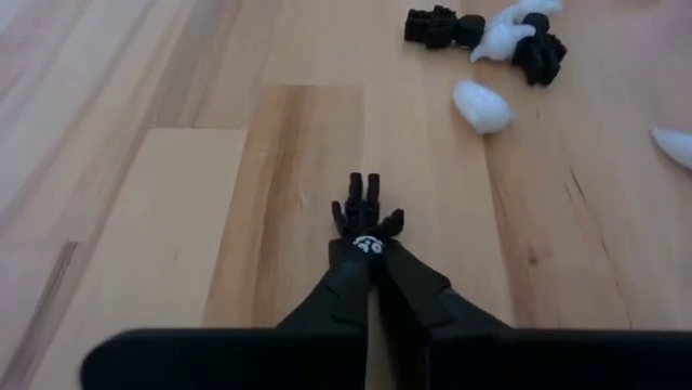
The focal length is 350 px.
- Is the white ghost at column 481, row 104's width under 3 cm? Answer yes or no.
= yes
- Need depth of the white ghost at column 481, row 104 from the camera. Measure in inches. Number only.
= 5.2
